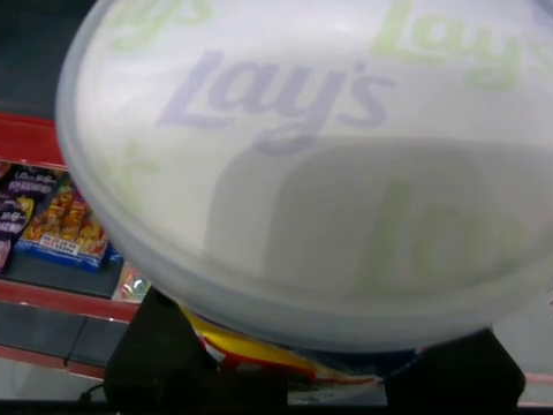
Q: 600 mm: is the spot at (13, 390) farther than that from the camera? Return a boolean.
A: True
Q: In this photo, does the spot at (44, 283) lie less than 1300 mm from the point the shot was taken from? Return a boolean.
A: True
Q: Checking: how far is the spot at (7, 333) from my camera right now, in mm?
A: 959 mm.
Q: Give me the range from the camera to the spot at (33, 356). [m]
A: 0.942 m.
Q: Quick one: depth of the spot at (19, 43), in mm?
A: 342 mm.
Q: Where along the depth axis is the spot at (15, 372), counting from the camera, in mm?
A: 968 mm.
